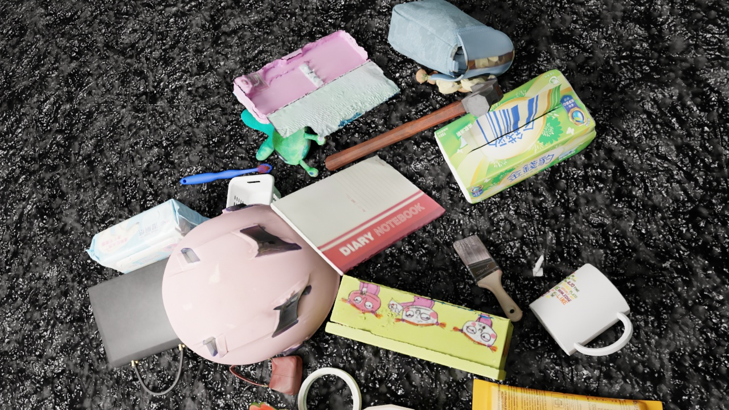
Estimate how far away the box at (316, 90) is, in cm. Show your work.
Opposite edges: (255, 120), (375, 63)
True size across the view ≈ 21.1 cm
Size in pixels = √((375 − 255)² + (120 − 63)²) = 133 px
Focal length ≈ 520 px
Depth = focal length × true size ÷ size in pixels = 520 × 21.1 ÷ 133 = 82.5 cm
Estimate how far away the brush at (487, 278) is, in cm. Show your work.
Opposite edges: (464, 238), (516, 321)
True size across the view ≈ 13.2 cm
Size in pixels = √((516 − 464)² + (321 − 238)²) = 98 px
Depth = focal length × true size ÷ size in pixels = 520 × 13.2 ÷ 98 = 70.0 cm
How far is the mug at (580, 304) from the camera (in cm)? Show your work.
Opposite edges: (564, 278), (618, 350)
True size across the view ≈ 11.0 cm
Size in pixels = √((618 − 564)² + (350 − 278)²) = 90 px
Depth = focal length × true size ÷ size in pixels = 520 × 11.0 ÷ 90 = 63.6 cm
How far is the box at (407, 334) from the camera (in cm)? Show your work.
Opposite edges: (334, 303), (508, 350)
True size across the view ≈ 23.3 cm
Size in pixels = √((508 − 334)² + (350 − 303)²) = 180 px
Depth = focal length × true size ÷ size in pixels = 520 × 23.3 ÷ 180 = 67.3 cm
